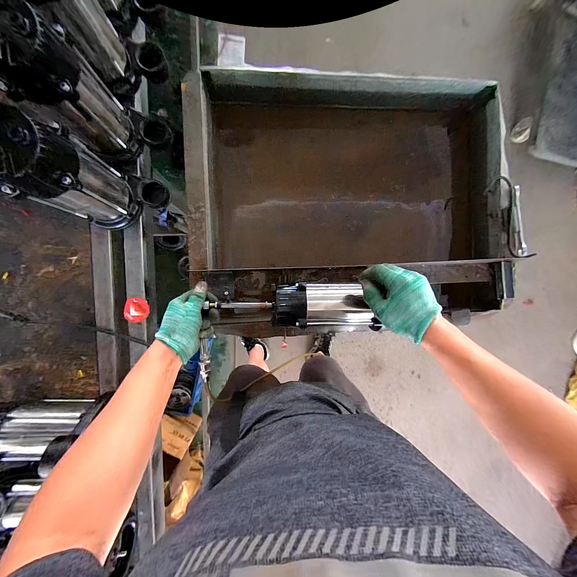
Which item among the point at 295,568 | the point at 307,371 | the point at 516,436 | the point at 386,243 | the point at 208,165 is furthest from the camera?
the point at 307,371

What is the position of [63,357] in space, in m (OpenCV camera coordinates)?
(-0.471, 0.145, 0.510)

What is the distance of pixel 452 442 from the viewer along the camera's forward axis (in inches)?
58.20

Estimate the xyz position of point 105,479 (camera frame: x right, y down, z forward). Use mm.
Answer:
(-215, 224, 286)

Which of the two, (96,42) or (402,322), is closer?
(402,322)

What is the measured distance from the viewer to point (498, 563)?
16.7 cm

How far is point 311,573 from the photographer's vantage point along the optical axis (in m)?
0.164

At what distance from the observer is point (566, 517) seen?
26.1cm

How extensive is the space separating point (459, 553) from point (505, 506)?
1.844 metres

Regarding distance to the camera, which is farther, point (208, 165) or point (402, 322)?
point (208, 165)

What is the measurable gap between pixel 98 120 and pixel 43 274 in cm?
33.5

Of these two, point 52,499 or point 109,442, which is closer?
point 52,499

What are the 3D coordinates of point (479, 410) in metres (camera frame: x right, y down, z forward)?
(0.256, 0.163, 0.327)

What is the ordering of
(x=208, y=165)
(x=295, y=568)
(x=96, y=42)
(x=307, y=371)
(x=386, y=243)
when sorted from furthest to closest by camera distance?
(x=307, y=371) > (x=386, y=243) > (x=208, y=165) > (x=96, y=42) > (x=295, y=568)

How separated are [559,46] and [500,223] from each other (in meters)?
1.449

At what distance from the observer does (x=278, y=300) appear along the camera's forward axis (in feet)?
1.512

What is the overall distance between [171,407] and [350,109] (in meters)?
1.347

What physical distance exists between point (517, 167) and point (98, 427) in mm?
1935

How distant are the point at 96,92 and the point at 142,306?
37.8 cm

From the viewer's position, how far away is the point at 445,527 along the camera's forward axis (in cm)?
18.5

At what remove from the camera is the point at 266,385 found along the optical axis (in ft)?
2.535

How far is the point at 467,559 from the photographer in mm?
169

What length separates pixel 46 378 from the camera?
0.510 m
